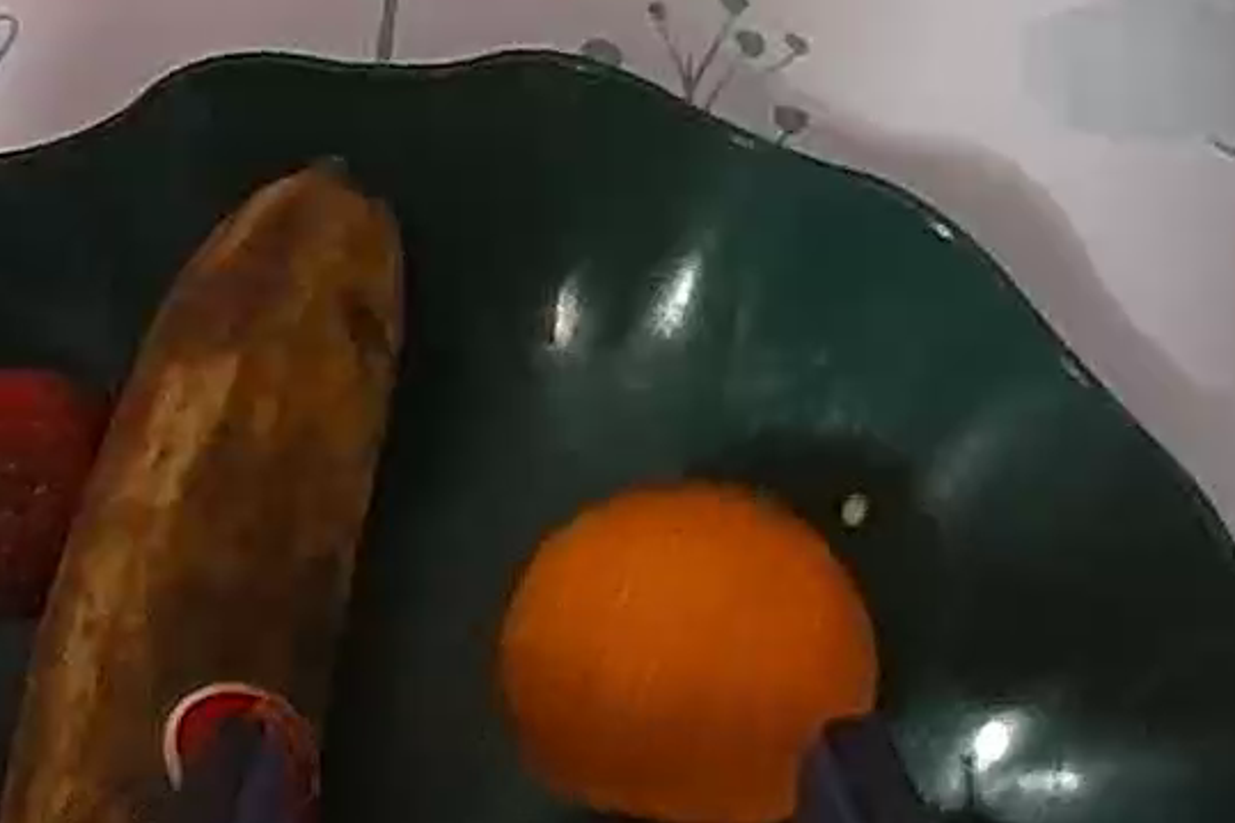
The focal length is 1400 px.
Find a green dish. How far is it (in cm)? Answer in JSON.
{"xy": [644, 294], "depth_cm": 16.6}
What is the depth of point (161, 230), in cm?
18.1
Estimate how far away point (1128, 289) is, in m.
0.171
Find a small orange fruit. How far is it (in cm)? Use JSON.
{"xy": [681, 636], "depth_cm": 13.4}
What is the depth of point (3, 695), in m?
0.182
